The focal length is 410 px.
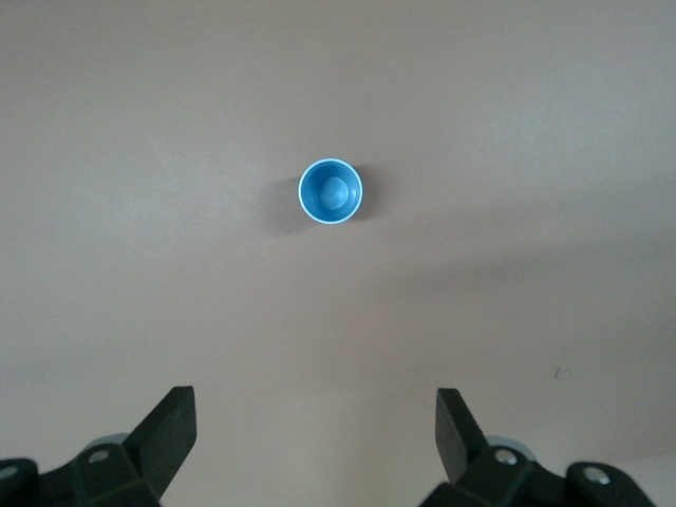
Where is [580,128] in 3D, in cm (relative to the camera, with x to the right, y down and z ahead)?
(34.4, -18.7, 58.5)

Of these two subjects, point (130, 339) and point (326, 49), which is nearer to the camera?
point (326, 49)

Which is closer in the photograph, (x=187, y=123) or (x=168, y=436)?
(x=168, y=436)

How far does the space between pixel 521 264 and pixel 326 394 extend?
1.166 feet

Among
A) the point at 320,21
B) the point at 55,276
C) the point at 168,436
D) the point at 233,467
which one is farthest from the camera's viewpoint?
the point at 233,467

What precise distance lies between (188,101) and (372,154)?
270mm

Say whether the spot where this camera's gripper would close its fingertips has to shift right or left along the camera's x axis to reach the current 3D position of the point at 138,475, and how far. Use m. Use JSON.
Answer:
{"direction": "left", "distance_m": 0.045}

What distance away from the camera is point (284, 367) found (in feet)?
2.06

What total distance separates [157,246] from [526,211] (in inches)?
21.45

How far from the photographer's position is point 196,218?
595mm

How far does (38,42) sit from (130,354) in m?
0.46

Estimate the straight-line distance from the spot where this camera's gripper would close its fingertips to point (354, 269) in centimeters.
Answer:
44.8

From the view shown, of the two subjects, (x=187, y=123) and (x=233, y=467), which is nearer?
(x=187, y=123)

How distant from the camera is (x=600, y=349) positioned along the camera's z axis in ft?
2.07

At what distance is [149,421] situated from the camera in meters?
0.13

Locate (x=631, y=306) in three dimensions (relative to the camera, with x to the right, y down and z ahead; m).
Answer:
(0.444, 0.075, 0.621)

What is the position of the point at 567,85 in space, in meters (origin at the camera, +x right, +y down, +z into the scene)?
(0.322, -0.246, 0.577)

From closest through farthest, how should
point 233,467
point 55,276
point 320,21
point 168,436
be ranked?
point 168,436 < point 320,21 < point 55,276 < point 233,467

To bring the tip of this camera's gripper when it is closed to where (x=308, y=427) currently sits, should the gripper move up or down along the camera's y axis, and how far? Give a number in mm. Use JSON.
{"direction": "down", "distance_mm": 203}

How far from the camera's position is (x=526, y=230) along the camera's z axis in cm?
60.4

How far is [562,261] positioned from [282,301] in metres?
0.42

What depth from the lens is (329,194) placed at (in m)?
0.57

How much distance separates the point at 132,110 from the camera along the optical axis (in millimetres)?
574

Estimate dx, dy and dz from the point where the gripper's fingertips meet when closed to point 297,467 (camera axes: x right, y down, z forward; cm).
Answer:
(-6.0, 27.2, 48.5)

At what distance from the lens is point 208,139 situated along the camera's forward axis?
0.58m

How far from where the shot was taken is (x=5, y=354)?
61.9cm

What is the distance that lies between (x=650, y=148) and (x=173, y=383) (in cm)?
79.1
